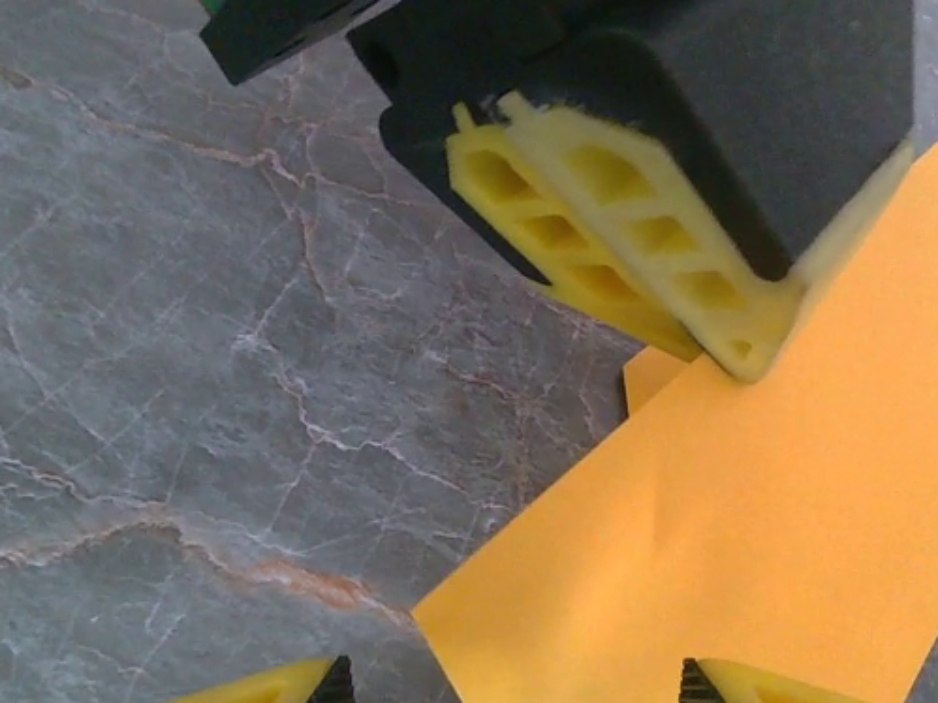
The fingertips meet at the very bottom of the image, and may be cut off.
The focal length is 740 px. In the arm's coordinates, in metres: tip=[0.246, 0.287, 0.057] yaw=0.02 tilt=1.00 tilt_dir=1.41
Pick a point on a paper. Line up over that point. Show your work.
Paper: at (796, 523)
Going straight down, the gripper lands at: (519, 695)
Gap right in the image: about 0.051 m
Gap up in the image: about 0.031 m
Image right, in the arm's axes = (cos(yaw), sin(yaw)) = (cos(0.02), sin(0.02)) = (1.000, 0.020)
Image up, in the arm's axes = (-sin(yaw), cos(yaw)) = (-0.020, 1.000)
Move = gap right * image right + gap up * image up = 0.051 * (1.000, 0.020) + 0.031 * (-0.020, 1.000) = (0.050, 0.032) m
New position = tip + move = (0.246, 0.287) + (0.050, 0.032) = (0.296, 0.319) m
Distance to move = sqrt(0.050^2 + 0.032^2) = 0.059 m
Lined up to begin with (within 0.02 m)? 0.059 >= 0.02, so no
